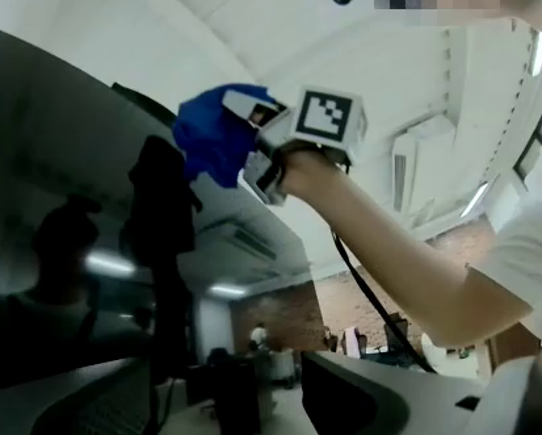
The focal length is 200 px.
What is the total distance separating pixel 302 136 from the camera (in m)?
0.207

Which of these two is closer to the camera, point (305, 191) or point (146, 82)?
point (305, 191)

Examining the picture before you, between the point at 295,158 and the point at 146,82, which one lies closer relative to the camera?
the point at 295,158

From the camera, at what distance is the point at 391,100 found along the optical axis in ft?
5.427

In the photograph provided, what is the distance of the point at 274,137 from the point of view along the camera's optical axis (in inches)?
8.46

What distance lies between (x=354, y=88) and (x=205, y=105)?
5.718 ft

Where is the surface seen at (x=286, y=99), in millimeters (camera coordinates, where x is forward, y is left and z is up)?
(1510, -144, 922)

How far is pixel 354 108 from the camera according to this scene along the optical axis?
0.197 m

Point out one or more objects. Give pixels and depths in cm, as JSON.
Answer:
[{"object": "blue cloth", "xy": [215, 141], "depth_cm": 25.3}]

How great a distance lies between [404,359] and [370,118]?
3569mm

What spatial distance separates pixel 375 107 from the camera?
1.698 meters

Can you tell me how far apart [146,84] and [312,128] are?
4.827ft

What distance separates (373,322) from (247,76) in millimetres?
4583

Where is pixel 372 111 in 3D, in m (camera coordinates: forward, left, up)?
(1.731, -0.932, 0.983)

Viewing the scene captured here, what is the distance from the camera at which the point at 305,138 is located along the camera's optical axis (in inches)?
8.16

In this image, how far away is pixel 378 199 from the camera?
2.922 metres

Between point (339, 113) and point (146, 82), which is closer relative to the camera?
point (339, 113)

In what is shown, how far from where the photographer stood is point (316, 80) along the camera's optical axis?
143.5cm
